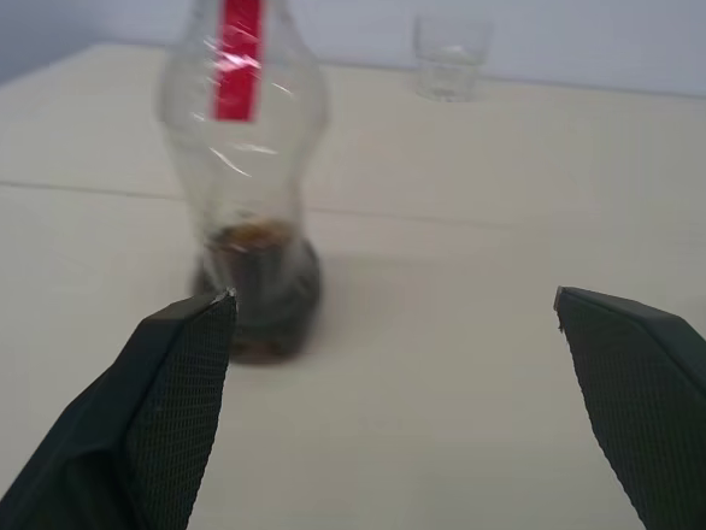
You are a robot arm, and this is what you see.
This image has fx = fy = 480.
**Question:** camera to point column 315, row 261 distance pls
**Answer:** about 24.6 centimeters

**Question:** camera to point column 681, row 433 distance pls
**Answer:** about 6.4 centimeters

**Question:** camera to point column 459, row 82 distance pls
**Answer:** about 54.2 centimeters

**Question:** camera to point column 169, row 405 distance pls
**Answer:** about 6.8 centimeters

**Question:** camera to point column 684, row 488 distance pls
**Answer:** about 6.4 centimeters

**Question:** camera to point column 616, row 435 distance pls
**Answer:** about 8.0 centimeters

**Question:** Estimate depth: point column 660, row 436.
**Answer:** about 6.9 centimeters

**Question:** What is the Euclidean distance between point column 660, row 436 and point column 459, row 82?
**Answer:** about 53.5 centimeters

